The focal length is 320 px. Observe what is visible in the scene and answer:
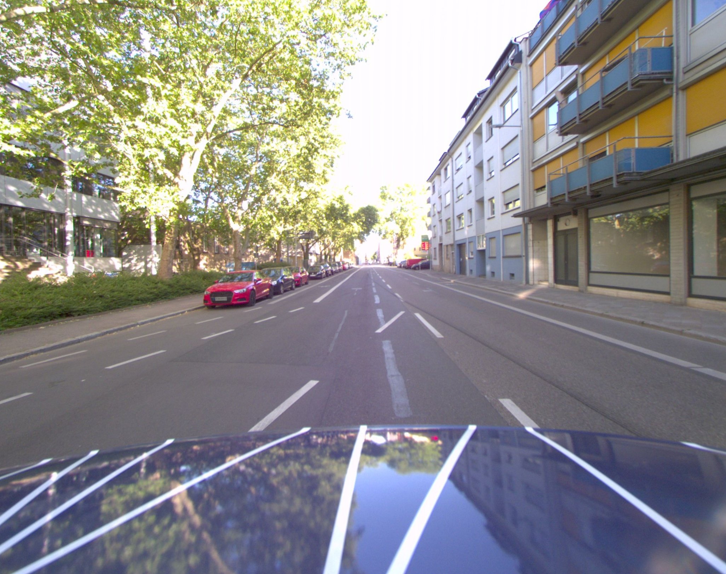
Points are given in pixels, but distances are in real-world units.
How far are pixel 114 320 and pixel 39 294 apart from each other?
1899 mm

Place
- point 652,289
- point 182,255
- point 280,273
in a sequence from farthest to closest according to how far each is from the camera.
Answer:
point 182,255, point 280,273, point 652,289

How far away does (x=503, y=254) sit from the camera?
2056 centimetres

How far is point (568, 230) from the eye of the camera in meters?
13.9

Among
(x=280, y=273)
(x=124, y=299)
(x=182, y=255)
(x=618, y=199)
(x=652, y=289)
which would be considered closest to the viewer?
(x=652, y=289)

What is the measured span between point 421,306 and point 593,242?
747 cm

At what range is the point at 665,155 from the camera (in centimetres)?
872

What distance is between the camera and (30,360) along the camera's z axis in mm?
6498

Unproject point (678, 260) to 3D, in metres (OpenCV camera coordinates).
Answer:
(8.84, -0.76, 8.93)

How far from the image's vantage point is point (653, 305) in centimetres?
990

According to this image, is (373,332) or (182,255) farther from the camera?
(182,255)

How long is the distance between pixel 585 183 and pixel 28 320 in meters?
16.7

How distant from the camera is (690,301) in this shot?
8.82m

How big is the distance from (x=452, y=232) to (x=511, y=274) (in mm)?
14106

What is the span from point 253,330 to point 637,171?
11419 mm

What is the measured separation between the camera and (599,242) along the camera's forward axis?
12.6 m

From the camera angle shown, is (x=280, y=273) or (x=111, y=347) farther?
(x=280, y=273)

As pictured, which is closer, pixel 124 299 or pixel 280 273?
pixel 124 299

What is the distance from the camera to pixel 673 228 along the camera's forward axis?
896 centimetres

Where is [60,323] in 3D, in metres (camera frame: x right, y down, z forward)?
(-8.65, 1.00, 9.37)

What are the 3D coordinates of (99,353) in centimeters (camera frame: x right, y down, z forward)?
(-557, 137, 696)

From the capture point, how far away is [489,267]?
915 inches

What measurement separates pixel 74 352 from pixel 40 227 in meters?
28.9
